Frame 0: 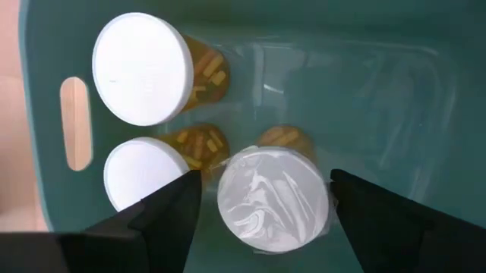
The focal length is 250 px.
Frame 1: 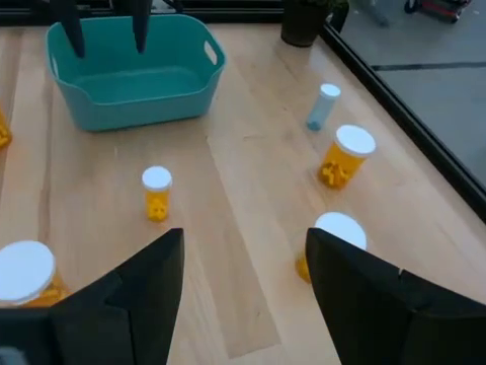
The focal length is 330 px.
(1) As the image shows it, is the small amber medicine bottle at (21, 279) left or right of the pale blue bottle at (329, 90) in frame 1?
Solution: left
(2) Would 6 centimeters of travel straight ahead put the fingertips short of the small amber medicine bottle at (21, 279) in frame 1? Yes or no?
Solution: yes
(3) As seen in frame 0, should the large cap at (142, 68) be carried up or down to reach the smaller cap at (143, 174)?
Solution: down
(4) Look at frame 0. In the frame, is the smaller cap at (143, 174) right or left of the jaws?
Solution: left
